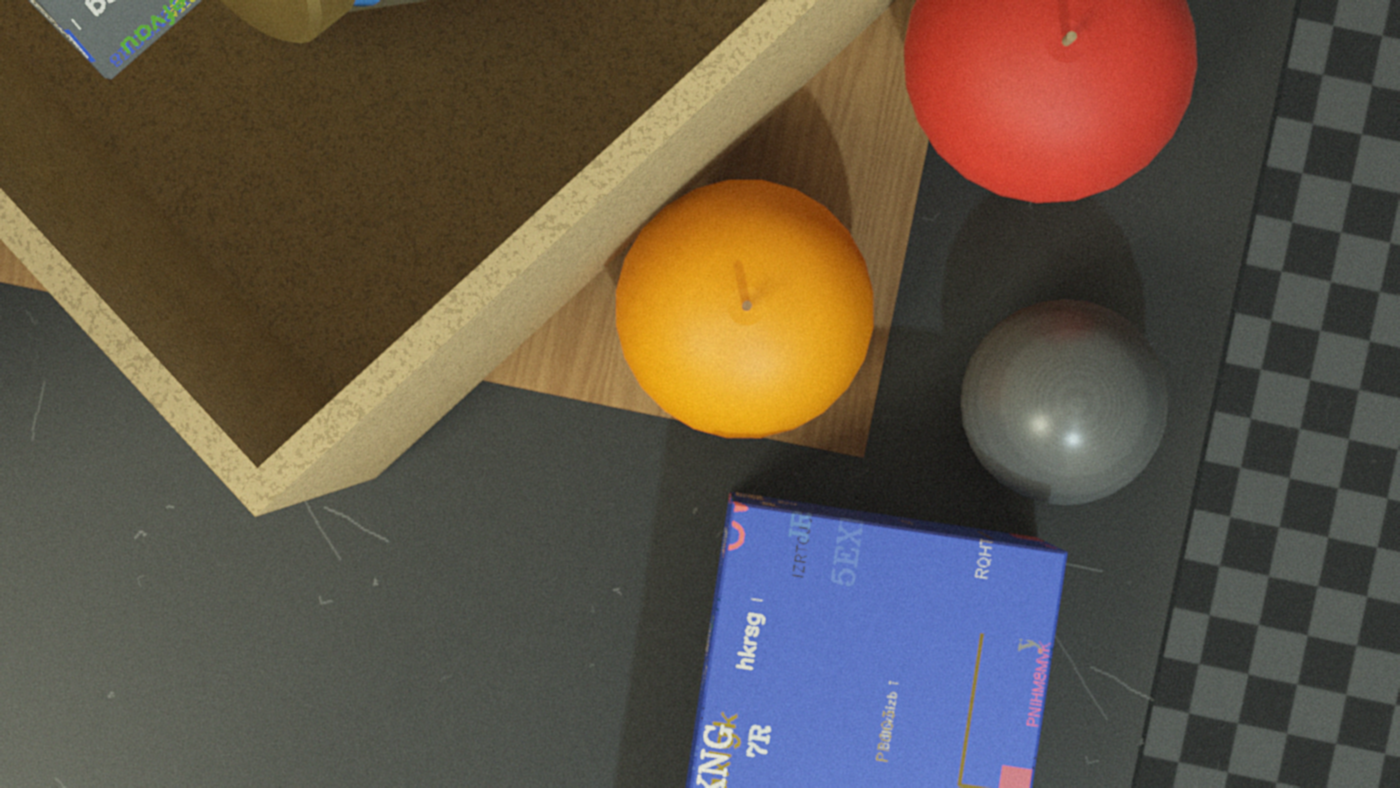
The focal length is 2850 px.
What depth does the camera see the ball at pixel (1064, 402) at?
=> Looks like 76.0 cm.
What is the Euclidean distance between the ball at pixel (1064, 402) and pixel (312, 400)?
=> It's about 20.1 cm.
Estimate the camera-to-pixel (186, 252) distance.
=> I'd estimate 78.3 cm.
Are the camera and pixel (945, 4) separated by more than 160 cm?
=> No.
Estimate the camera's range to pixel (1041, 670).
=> Estimated at 75.1 cm.
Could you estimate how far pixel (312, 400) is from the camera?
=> It's about 76.5 cm away.
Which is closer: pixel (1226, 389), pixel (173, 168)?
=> That would be pixel (173, 168).
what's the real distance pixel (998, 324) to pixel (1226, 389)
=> Best guess: 71.0 cm.
